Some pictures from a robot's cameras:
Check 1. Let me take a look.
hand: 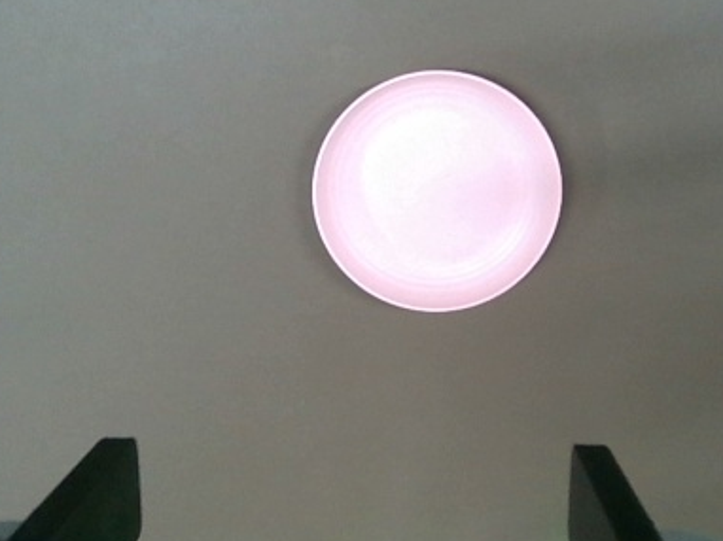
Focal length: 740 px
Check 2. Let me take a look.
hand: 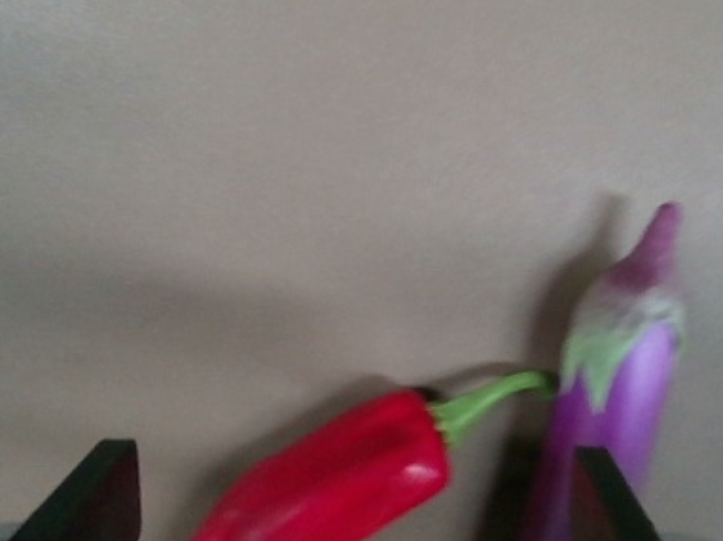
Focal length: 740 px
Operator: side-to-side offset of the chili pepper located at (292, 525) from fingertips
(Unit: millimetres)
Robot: For the chili pepper located at (292, 525): 23 millimetres left.
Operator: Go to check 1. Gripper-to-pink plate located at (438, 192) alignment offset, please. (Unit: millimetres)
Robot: Shift 40 millimetres right and 39 millimetres up.
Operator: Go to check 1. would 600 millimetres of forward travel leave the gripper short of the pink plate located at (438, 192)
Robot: No.
